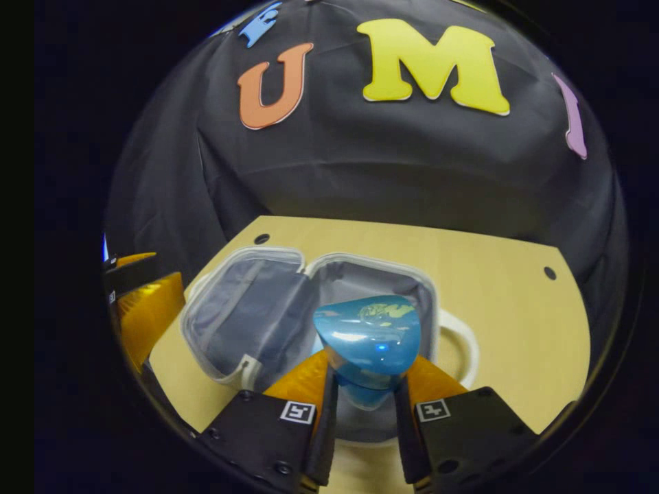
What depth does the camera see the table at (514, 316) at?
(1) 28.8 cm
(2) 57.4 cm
1
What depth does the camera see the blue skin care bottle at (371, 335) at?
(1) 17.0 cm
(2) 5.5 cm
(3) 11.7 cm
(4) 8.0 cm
4
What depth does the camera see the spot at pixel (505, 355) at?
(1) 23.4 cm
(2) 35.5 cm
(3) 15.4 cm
1
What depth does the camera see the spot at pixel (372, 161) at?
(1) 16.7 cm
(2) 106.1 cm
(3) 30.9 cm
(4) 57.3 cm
4
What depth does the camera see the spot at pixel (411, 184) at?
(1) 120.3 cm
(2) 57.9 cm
2
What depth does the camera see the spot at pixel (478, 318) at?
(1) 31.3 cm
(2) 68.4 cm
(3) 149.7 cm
1
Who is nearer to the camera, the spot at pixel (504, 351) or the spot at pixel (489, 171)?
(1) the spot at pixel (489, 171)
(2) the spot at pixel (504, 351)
2
